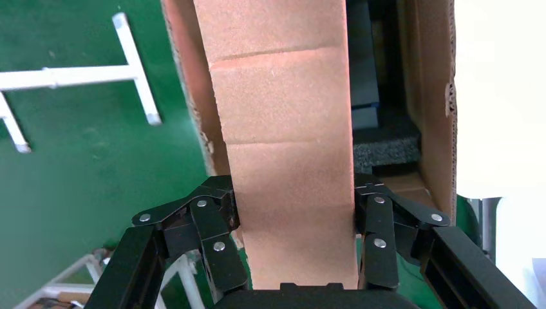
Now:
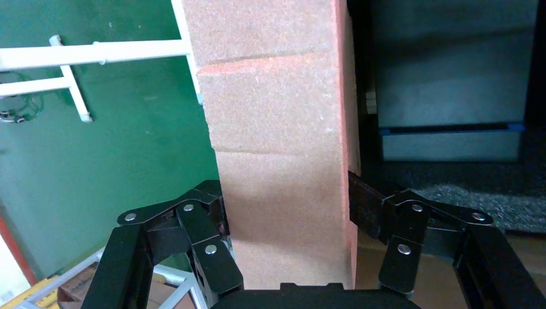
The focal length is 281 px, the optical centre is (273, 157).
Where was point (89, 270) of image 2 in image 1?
[32, 308]
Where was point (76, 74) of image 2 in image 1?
[11, 105]
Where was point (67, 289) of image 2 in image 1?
out of view
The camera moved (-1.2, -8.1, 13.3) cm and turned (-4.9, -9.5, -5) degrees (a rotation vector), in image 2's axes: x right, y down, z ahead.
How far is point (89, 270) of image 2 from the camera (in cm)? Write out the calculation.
Same point in image 1: (32, 308)
Lens distortion: small
With the camera's turn undone = (32, 308) rotated by (4.9, 9.5, 5) degrees = (101, 247)
Shift in y = 247 - 270 = -23 px
Pixels from centre = 247 - 157 = 90 px
Depth = (focal length * move down - pixels from centre * move ahead) / shift = (281 * (-8.1) - 90 * 13.3) / (-23) = (-2276.1 - 1197) / (-23) = -3473.1 / (-23) = 151.0 cm
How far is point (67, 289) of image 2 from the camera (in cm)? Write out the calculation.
Same point in image 1: out of view, so can't triangulate
Estimated depth ≈ 138.3 cm
